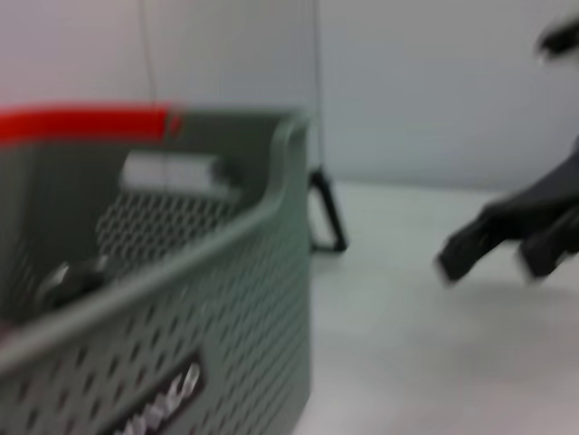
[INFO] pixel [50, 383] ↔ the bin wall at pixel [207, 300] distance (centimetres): 8
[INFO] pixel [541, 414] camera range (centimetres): 34
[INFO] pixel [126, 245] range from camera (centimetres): 43
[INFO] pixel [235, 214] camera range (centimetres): 39
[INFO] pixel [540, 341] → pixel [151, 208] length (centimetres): 31
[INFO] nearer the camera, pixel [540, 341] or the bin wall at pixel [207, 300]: bin wall at pixel [207, 300]
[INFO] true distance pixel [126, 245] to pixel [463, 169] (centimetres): 58
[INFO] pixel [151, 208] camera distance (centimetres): 42
